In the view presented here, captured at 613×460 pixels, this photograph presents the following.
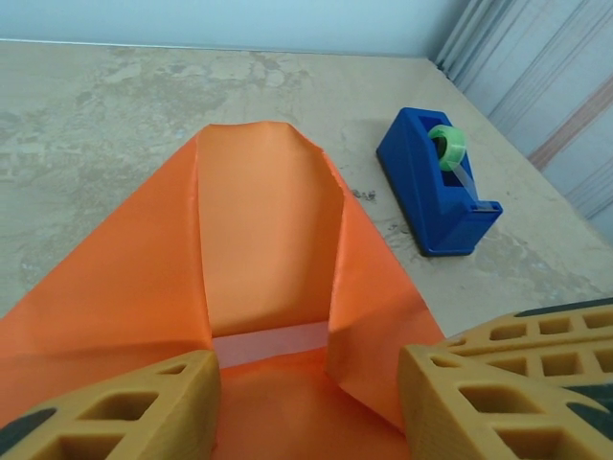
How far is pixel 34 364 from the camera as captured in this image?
86 millimetres

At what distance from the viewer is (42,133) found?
0.32 meters

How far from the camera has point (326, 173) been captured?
0.11 m

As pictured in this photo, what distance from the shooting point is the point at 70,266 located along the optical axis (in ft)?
0.30

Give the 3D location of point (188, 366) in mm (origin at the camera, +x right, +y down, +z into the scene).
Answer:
(-25, 30, 81)

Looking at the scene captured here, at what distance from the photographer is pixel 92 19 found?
1.507ft

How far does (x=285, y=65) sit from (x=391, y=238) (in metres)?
0.29

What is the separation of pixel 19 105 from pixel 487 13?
27.56 inches

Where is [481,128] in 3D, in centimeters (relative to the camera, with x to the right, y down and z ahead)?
(27.3, -15.0, 56.6)

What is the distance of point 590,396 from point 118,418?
0.09 meters

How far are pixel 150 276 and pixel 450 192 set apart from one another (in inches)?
12.57

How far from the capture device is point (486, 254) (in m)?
0.40

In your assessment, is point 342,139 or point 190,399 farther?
point 342,139

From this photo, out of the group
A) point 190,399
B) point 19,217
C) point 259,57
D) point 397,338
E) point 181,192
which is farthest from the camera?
point 259,57

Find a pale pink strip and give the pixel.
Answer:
[270,343]

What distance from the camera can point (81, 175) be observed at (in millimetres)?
307

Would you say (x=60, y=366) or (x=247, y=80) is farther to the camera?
(x=247, y=80)

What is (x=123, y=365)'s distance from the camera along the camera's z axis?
8.8 cm
